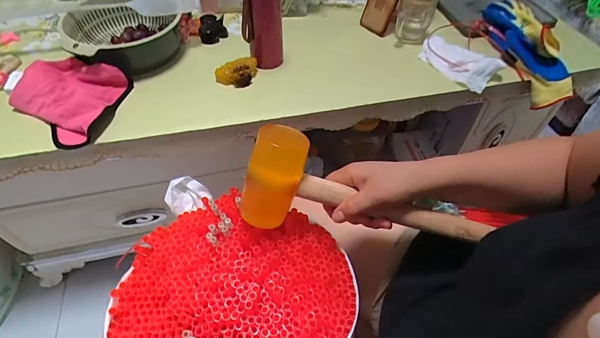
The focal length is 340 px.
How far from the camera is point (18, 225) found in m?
0.723

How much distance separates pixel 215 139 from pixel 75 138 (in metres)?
0.227

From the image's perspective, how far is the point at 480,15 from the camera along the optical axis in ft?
2.935

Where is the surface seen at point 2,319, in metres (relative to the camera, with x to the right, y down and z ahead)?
(-0.740, 0.373, 0.848)

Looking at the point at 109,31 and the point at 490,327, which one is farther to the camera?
the point at 109,31

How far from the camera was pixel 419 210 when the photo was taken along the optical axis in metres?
0.409

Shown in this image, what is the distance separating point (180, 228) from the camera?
432 millimetres

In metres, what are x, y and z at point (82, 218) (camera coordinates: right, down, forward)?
(-0.477, 0.107, 0.747)

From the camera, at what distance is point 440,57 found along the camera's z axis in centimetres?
75.0

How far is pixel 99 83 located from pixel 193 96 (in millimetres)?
181

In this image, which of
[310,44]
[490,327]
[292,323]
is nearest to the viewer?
[490,327]

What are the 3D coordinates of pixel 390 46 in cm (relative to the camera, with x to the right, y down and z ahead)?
(21.0, -28.5, 79.4)

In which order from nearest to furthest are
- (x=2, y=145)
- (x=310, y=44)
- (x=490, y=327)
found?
(x=490, y=327)
(x=2, y=145)
(x=310, y=44)

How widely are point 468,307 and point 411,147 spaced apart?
740 millimetres

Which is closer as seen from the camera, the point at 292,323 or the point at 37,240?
the point at 292,323

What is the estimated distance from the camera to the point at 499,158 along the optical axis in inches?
16.29

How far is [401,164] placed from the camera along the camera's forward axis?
0.403 m

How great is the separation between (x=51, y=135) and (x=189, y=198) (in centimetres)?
28.3

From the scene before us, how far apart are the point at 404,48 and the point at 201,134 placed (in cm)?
51.9

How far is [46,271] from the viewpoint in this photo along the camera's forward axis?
2.814 feet

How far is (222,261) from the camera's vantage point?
15.93 inches

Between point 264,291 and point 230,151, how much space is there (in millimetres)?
343

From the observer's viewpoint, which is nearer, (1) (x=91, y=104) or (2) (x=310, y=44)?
(1) (x=91, y=104)
